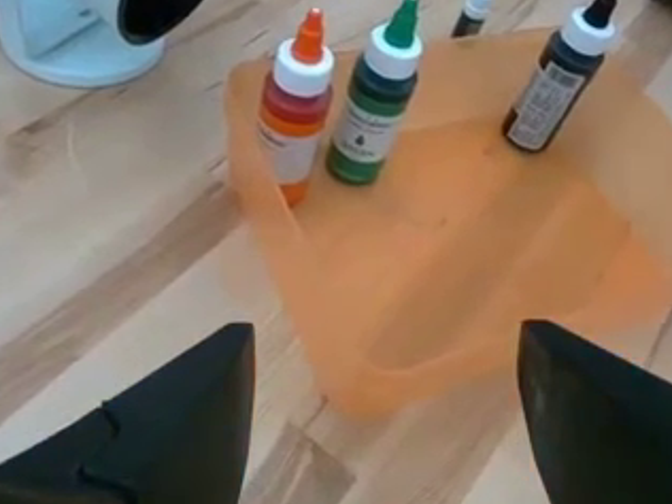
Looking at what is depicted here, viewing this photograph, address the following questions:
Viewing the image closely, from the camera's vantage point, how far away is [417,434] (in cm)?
33.4

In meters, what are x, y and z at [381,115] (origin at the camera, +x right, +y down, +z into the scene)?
(0.024, -0.073, 0.368)

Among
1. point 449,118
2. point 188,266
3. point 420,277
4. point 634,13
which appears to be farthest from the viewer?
point 634,13

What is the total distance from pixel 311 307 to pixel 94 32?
245 mm

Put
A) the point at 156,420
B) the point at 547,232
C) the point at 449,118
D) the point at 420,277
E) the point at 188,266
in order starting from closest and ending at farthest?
1. the point at 156,420
2. the point at 188,266
3. the point at 420,277
4. the point at 547,232
5. the point at 449,118

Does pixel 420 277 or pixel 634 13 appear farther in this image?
pixel 634 13

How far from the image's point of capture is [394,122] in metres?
0.374

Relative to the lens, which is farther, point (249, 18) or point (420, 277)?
point (249, 18)

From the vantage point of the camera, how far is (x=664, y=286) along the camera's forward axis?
357 mm

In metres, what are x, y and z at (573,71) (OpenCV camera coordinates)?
(0.141, -0.108, 0.409)

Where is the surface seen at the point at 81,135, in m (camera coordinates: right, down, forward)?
(-0.147, -0.067, 0.394)

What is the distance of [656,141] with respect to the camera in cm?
41.9

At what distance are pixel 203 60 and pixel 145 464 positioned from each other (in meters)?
0.421

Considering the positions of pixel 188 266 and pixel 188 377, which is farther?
pixel 188 266

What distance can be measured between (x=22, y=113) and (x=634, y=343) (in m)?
0.376

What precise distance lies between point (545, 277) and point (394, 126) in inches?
5.06

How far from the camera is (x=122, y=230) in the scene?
0.363 metres

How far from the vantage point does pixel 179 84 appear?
434 mm

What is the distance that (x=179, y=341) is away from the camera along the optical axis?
1.098 feet

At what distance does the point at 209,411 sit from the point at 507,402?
0.299 meters

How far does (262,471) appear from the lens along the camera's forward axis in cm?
30.8

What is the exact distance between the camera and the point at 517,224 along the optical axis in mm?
429

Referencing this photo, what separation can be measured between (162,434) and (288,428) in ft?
0.855
